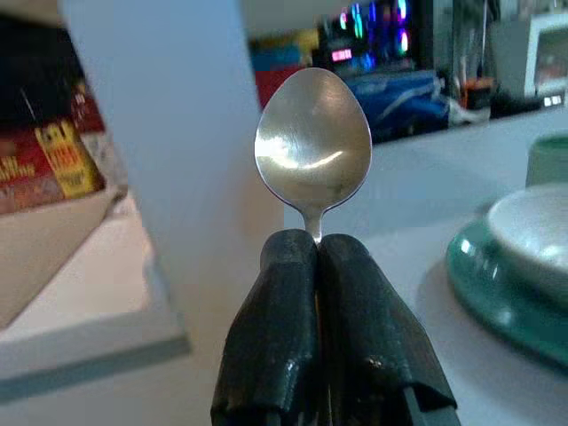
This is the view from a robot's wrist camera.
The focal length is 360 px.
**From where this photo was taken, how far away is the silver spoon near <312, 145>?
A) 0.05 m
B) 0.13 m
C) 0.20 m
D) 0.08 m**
B) 0.13 m

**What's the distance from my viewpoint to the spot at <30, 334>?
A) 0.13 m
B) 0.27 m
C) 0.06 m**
B) 0.27 m

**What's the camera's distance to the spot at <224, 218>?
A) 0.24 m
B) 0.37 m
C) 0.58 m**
A) 0.24 m

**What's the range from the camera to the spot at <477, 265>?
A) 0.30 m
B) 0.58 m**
A) 0.30 m

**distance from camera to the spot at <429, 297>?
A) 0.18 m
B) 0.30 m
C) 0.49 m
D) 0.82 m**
B) 0.30 m

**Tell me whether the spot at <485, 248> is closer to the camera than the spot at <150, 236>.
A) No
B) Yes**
A) No

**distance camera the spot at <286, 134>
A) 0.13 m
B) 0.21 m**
A) 0.13 m

